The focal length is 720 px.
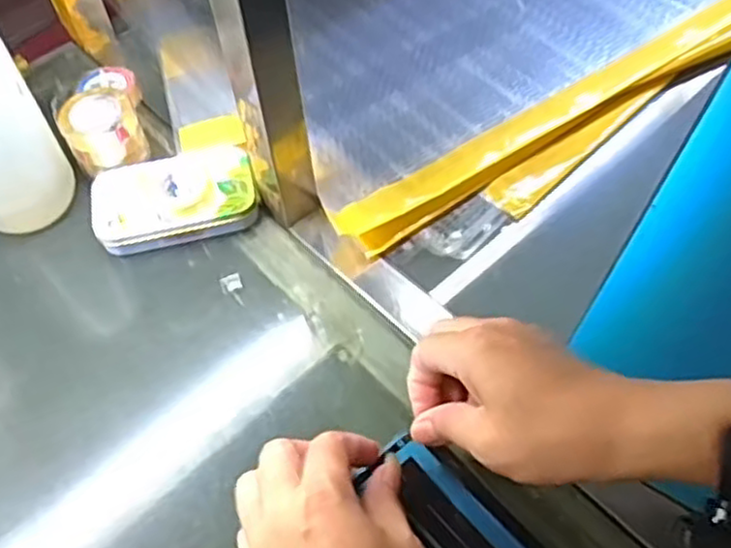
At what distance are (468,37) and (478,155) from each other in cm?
13.3

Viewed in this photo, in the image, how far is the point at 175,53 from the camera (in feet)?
1.949

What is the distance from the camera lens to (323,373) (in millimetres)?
441

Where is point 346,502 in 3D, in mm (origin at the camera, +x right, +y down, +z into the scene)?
(-8, 99, 312)

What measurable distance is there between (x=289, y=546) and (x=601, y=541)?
0.173m

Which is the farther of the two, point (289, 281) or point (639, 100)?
point (639, 100)

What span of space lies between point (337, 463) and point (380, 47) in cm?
37.6

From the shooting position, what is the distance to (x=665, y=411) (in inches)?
11.59

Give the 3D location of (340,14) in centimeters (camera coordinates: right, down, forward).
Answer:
(-2.2, -22.4, 61.8)

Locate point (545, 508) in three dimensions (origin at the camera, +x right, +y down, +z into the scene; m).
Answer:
(0.097, 0.127, 0.391)

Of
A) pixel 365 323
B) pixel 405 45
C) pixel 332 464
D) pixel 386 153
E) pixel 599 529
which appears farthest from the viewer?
pixel 405 45

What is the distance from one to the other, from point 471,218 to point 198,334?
7.86 inches

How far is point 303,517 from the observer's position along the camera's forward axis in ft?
1.026

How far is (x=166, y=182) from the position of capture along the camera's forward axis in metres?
0.489

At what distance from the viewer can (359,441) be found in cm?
37.2

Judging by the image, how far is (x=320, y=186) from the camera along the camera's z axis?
504mm

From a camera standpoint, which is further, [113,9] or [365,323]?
[113,9]

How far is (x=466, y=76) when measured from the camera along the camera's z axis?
1.838 ft

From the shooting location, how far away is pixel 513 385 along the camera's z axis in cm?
32.5

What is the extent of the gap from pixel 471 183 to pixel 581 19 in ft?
0.659

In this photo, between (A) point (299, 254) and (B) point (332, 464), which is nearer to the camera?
(B) point (332, 464)

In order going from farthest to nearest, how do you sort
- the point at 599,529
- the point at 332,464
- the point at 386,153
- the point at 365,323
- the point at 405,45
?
the point at 405,45 > the point at 386,153 > the point at 365,323 > the point at 599,529 > the point at 332,464

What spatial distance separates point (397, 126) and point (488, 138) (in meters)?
0.068
